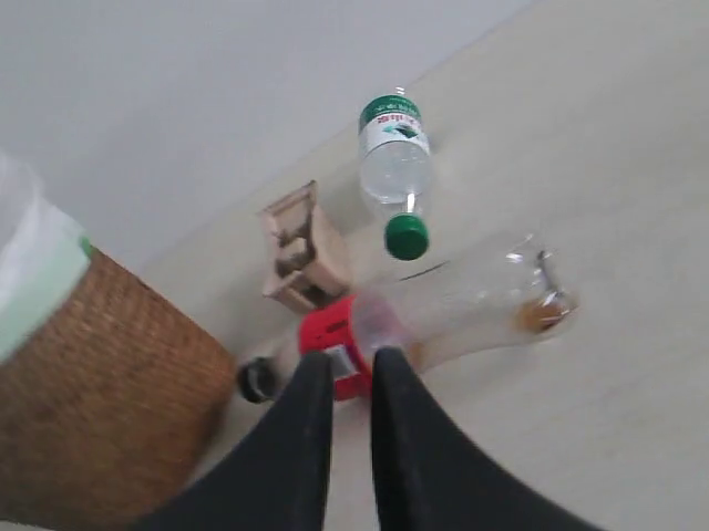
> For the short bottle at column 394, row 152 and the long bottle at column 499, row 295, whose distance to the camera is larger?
short bottle
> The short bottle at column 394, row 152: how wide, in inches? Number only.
2.4
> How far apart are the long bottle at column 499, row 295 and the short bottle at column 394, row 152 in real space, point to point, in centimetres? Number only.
15.7
